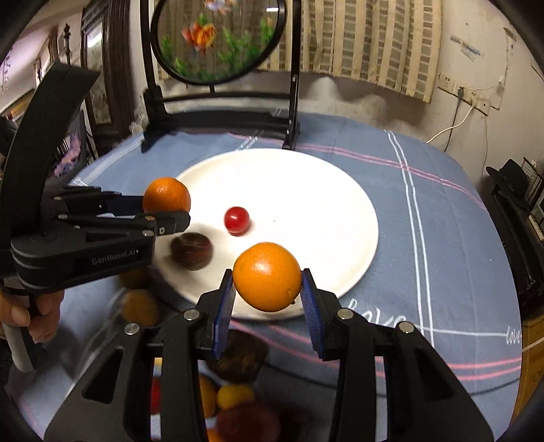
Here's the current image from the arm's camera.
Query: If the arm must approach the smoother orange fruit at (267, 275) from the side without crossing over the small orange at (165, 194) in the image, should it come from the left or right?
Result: right
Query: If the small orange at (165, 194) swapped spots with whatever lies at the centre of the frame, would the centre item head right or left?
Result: left
